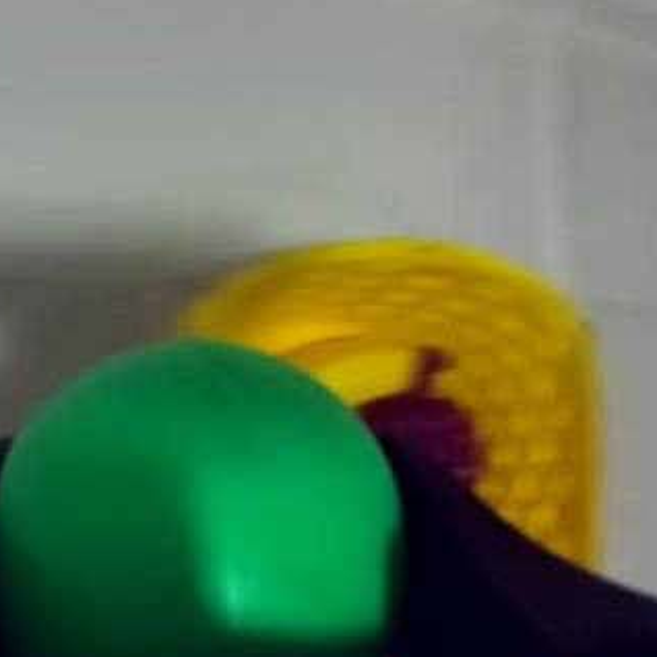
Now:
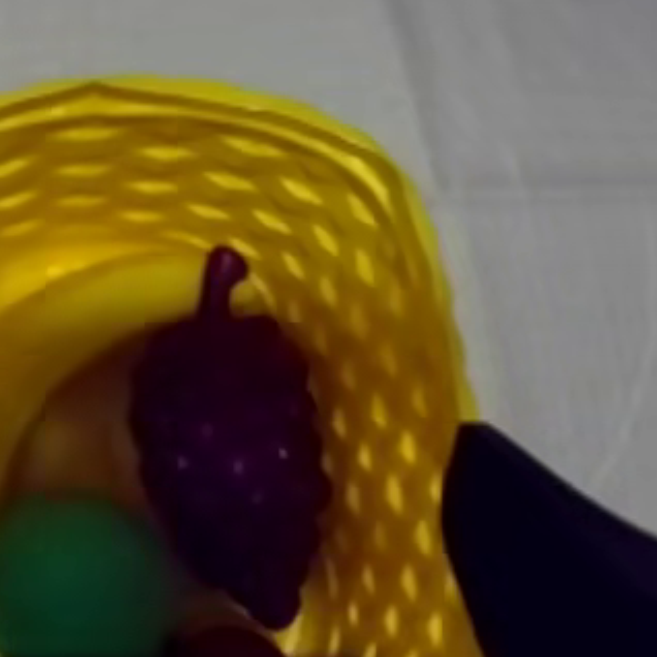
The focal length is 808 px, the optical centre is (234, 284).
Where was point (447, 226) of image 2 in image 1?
hidden
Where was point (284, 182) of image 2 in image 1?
[503, 317]
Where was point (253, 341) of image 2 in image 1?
[452, 424]
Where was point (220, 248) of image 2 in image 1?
[433, 348]
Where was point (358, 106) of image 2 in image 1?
[527, 230]
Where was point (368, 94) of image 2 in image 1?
[536, 221]
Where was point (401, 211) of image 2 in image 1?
[584, 361]
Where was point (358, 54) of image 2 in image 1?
[533, 185]
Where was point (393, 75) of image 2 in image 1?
[555, 207]
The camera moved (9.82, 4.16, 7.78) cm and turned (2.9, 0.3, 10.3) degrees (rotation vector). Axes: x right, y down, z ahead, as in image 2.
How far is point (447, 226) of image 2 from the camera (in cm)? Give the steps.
Same point in image 1: hidden, so can't triangulate
Estimated depth ≈ 33.6 cm
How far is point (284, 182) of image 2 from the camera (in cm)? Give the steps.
Same point in image 1: (503, 317)
Lens distortion: too large to triangulate
Estimated depth ≈ 25.2 cm
